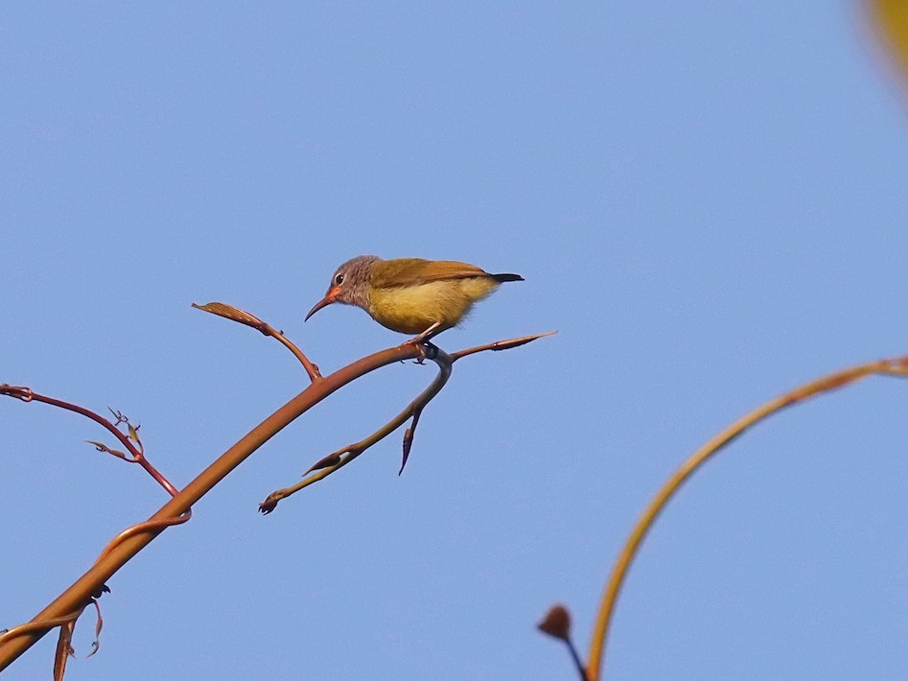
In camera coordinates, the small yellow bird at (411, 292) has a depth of 79.8 cm.
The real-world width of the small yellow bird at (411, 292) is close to 3.6 cm.
